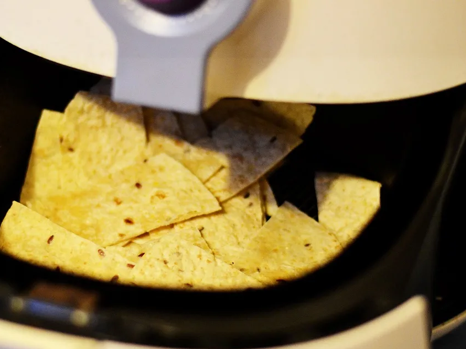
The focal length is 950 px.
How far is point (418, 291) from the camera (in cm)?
31.5
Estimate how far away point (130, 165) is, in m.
0.447
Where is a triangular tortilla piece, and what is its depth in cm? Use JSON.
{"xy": [132, 202], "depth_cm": 42.4}
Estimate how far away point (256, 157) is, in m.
0.440
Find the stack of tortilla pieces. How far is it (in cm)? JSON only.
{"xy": [176, 198], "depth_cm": 42.2}
